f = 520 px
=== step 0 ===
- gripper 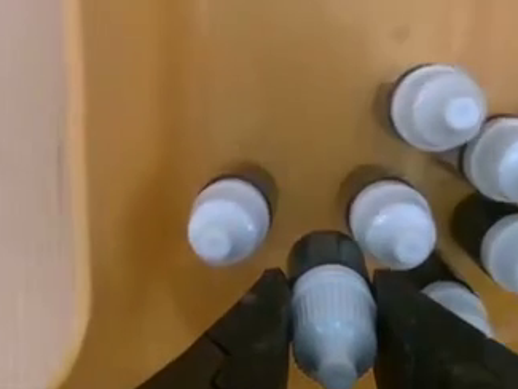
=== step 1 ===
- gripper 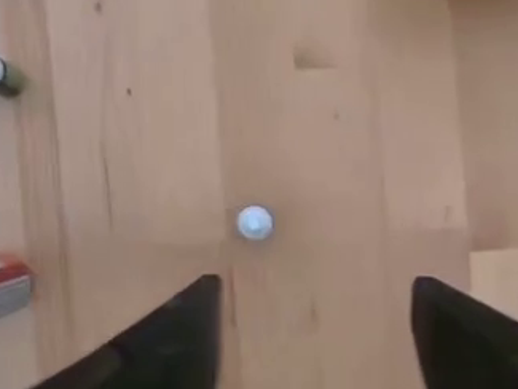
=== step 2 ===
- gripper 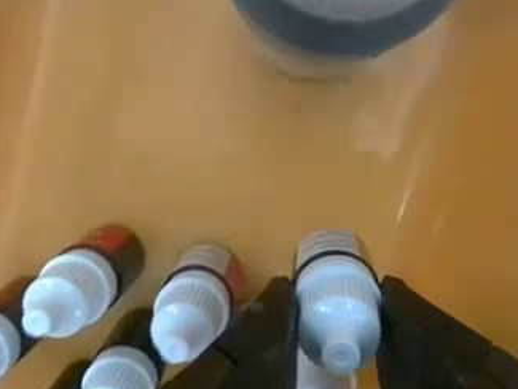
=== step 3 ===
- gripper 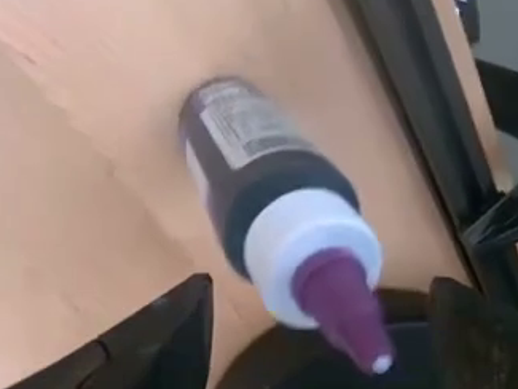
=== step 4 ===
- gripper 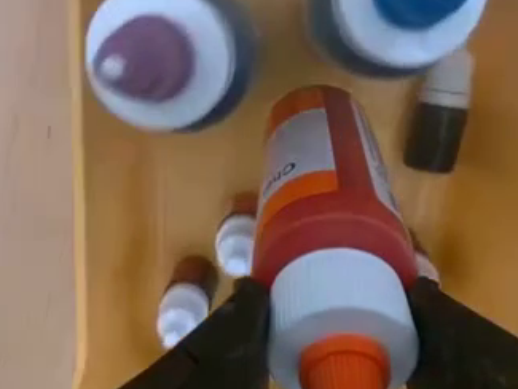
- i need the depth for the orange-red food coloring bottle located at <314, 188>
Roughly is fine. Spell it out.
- one hundred six millimetres
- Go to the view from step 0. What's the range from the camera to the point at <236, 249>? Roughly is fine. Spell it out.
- one hundred eight millimetres
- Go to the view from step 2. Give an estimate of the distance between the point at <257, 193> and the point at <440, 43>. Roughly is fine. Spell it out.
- sixty-four millimetres
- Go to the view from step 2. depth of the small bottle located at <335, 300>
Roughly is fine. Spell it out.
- eighty-eight millimetres
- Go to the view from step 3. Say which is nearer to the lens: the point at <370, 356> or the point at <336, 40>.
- the point at <370, 356>
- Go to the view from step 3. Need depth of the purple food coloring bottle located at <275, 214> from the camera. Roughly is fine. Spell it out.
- one hundred five millimetres
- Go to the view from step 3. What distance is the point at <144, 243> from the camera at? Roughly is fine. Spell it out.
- one hundred ninety-eight millimetres
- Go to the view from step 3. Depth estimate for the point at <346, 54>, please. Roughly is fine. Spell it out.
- one hundred eighty-four millimetres
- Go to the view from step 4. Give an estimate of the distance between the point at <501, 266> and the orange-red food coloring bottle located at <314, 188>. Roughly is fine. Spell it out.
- eighty-eight millimetres
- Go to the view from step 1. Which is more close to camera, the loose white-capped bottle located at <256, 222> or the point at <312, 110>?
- the loose white-capped bottle located at <256, 222>
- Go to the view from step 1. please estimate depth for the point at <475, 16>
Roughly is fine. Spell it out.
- three hundred two millimetres
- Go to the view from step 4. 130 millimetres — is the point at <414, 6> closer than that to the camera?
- yes
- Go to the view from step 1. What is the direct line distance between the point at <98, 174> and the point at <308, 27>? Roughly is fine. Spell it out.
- one hundred forty-nine millimetres
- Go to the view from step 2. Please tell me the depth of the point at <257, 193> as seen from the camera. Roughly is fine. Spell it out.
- one hundred forty-eight millimetres
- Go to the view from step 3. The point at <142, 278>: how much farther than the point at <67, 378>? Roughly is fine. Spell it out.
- one hundred forty-one millimetres
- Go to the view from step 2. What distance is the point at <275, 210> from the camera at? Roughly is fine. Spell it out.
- one hundred forty-eight millimetres
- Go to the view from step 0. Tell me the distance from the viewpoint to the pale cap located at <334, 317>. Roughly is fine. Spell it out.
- eighty-seven millimetres
